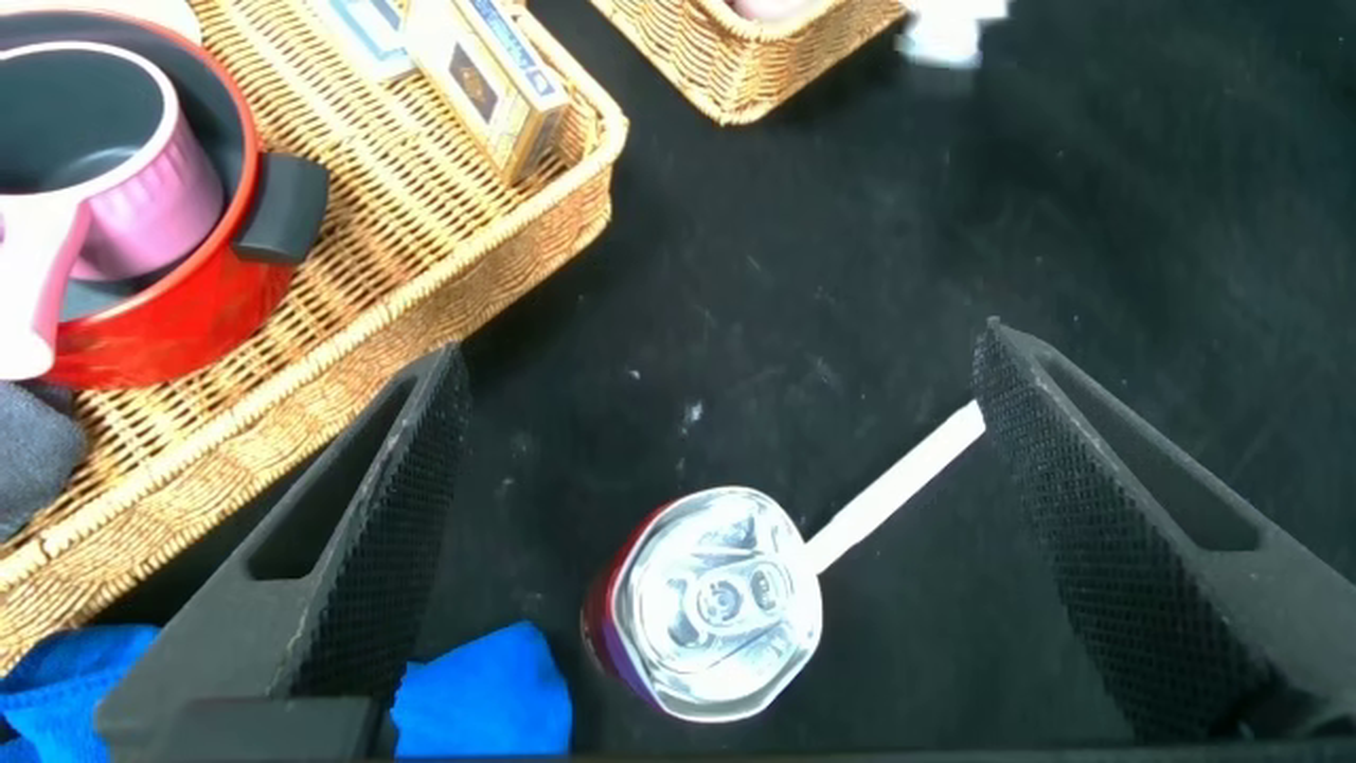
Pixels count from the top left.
The width of the can is 5.1 cm.
